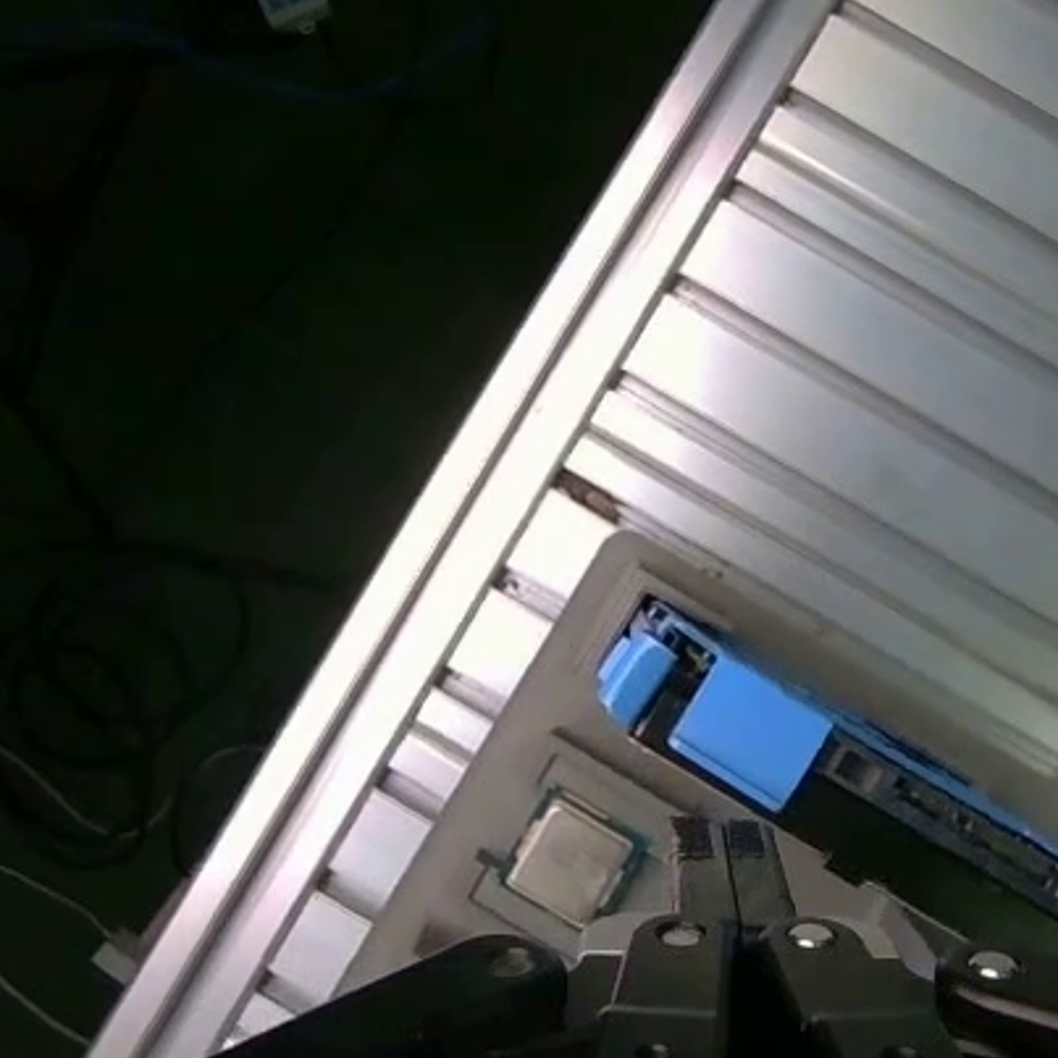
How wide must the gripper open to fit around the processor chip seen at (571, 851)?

0.034 m

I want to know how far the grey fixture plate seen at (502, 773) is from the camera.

0.347 m

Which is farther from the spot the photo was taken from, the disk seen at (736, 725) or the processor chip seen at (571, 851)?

the processor chip

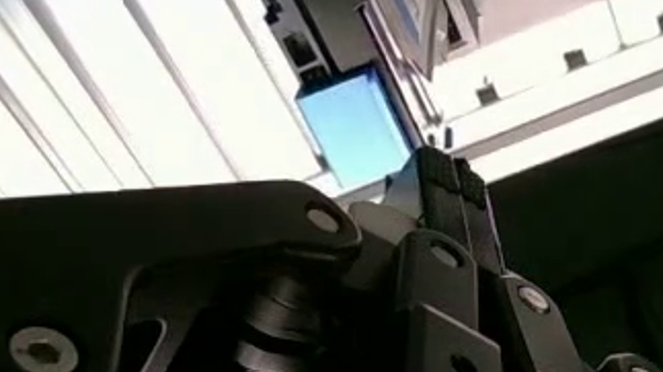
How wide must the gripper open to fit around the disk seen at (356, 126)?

0.021 m

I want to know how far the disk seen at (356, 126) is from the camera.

0.193 m

